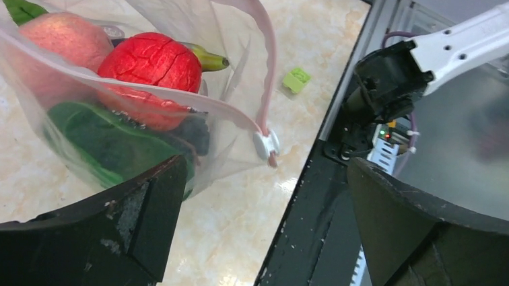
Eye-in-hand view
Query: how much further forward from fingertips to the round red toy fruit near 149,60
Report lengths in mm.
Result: Measured along the approach axis, the fingertips are short of the round red toy fruit near 149,60 by 71 millimetres.
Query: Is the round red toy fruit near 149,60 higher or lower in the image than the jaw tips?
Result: The round red toy fruit near 149,60 is higher in the image.
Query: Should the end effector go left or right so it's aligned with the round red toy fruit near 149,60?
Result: The side of the gripper that the round red toy fruit near 149,60 is on is the left.
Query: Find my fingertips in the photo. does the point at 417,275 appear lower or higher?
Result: The point at 417,275 is lower in the photo.
